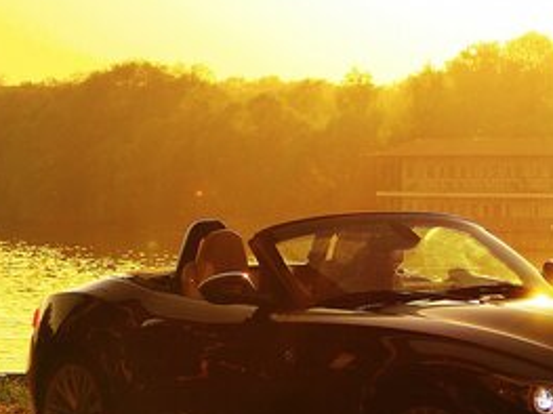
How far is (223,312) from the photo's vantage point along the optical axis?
30.6 ft

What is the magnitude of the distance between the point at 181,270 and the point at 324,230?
41.1 inches

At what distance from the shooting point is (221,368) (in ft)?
30.2

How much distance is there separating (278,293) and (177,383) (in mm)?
841

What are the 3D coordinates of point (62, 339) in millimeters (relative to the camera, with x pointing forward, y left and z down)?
(10456, 1260, 778)

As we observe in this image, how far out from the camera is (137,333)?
9.84 metres

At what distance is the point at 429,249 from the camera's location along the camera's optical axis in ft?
30.4

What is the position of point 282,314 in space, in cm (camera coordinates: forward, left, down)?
(898, -3, 54)

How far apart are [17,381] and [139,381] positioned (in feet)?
30.9

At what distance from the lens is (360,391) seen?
8.38m

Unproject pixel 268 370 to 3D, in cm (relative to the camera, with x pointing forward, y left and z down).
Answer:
(889, 4, 82)

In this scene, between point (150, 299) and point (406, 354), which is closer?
point (406, 354)

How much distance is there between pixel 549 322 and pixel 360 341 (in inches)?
35.6

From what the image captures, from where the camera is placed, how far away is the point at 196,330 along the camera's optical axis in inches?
371

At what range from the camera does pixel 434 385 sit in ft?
26.4

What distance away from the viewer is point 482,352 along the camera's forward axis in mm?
7933

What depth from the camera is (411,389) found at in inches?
322

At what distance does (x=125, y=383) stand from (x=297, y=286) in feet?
4.61

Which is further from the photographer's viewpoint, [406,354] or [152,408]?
[152,408]

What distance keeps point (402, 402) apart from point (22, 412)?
7.09m
